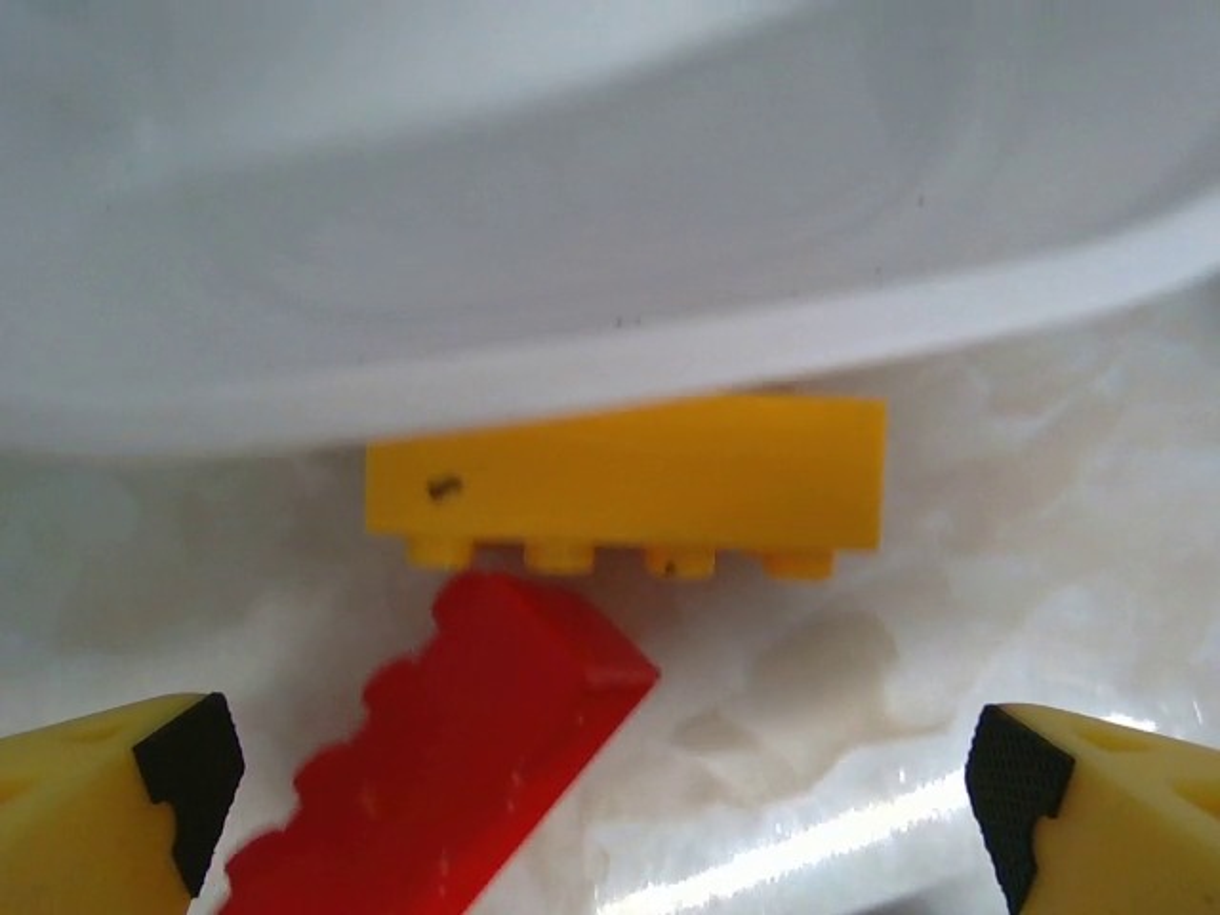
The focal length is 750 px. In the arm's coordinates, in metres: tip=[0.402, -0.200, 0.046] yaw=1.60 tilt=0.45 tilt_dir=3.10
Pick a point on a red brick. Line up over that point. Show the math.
Red brick: pixel (458, 763)
Going straight down, the gripper lands at: (602, 721)
Gap right in the picture ≈ -0.019 m
Gap up in the picture ≈ -0.006 m
Picture right, in the arm's axes = (cos(yaw), sin(yaw)) = (cos(1.60), sin(1.60)) = (-0.029, 1.000)
Picture up, in the arm's axes = (-sin(yaw), cos(yaw)) = (-1.000, -0.029)
Move = gap right × picture right + gap up × picture up = -0.019 × (-0.029, 1.000) + (-0.006) × (-1.000, -0.029) = (0.007, -0.019) m
Target = tip + move = (0.402, -0.200) + (0.007, -0.019) = (0.409, -0.219) m
Length of the move = √(0.007² + (-0.019)²) = 0.02025 m
Lined up before moving (within 0.02 m)? 0.02025 ≥ 0.02, so no
